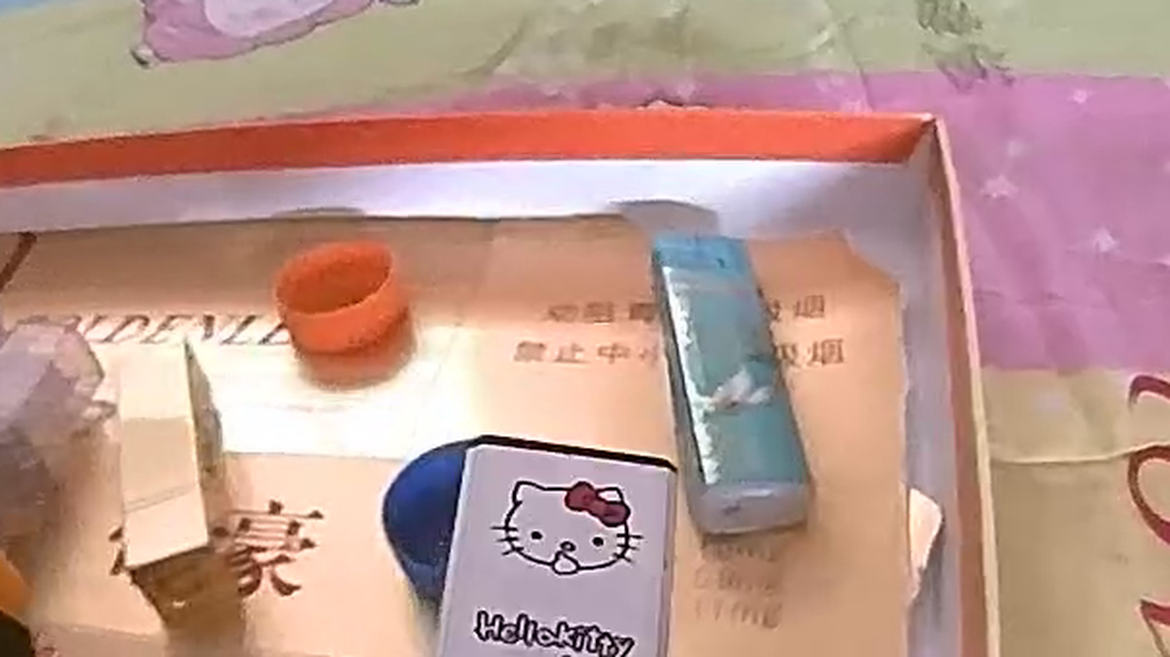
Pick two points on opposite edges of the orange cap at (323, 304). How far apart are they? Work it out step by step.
Actual size: about 3.0 cm
Endpoints: (283, 320), (397, 276)
Size in pixels = sqrt((397 - 283)^2 + (320 - 276)^2) = 122 px
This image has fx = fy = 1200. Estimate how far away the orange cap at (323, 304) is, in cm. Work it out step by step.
Distance = focal length * actual size / size in pixels = 1200 * 3.0 / 122 = 29.5 cm
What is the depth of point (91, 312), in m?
0.306
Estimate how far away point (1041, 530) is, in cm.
21.9
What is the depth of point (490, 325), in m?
0.276
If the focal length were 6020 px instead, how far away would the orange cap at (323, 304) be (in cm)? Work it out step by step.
Distance = focal length * actual size / size in pixels = 6020 * 3.0 / 122 = 148.0 cm
